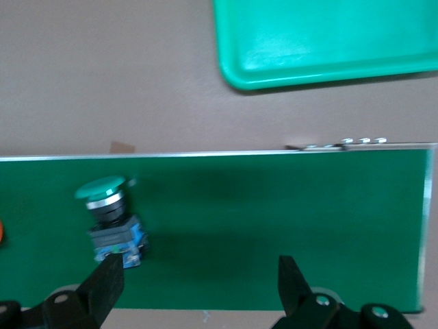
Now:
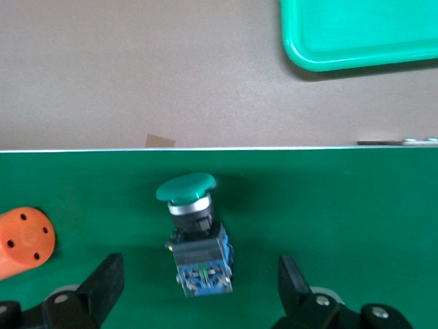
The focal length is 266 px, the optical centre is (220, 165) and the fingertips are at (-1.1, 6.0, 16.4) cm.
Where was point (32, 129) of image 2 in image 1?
[8, 137]
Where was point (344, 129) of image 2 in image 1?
[274, 135]
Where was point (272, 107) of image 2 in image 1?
[215, 118]
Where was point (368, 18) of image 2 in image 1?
[290, 44]
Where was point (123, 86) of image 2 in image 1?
[89, 99]
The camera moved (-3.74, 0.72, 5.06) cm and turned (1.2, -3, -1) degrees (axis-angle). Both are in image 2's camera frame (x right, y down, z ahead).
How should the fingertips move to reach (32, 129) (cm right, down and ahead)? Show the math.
Match in image 1: (8, 137)
Lens distortion: small
With the camera's turn undone = (8, 137) rotated by (-1.2, 3, 1) degrees = (31, 140)
Shift in y = 140 − 129 = 11 px
Pixels from centre = 140 − 165 = -25 px
Depth = (focal length × move down − pixels from centre × move ahead) ÷ shift = (266 × 0.72 − (-25) × 5.06) ÷ 11 = (191.52 − (-126.5)) ÷ 11 = 318.02 ÷ 11 = 28.9 cm
Right of the camera ≈ -20.7 cm
Down from the camera ≈ -4.0 cm
Offset = (right, down, depth) − fingertips = (-20.7, -4.0, 28.9) − (-1.1, 6.0, 16.4) = (-19.6, -10.0, 12.5) cm
Between the fingers? no
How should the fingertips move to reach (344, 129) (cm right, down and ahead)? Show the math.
Match in image 1: (274, 135)
Lens distortion: small
With the camera's turn undone = (274, 135) rotated by (-1.2, 3, 1) degrees = (289, 141)
Shift in x = 289 − 344 = -55 px
Pixels from centre = 289 − 220 = 69 px
Depth = (focal length × move right − pixels from centre × move ahead) ÷ shift = (266 × (-3.74) − 69 × 5.06) ÷ (-55) = (-994.84 − 349.14) ÷ (-55) = -1343.98 ÷ (-55) = 24.4 cm
Right of the camera = (x − centre x) × depth ÷ focal length = (344 − 220) × 24.4 ÷ 266 = 11.4 cm
Down from the camera = (y − centre y) × depth ÷ focal length = (129 − 165) × 24.4 ÷ 266 = -3.3 cm
Offset = (right, down, depth) − fingertips = (11.4, -3.3, 24.4) − (-1.1, 6.0, 16.4) = (12.5, -9.3, 8.0) cm
Between the fingers? no
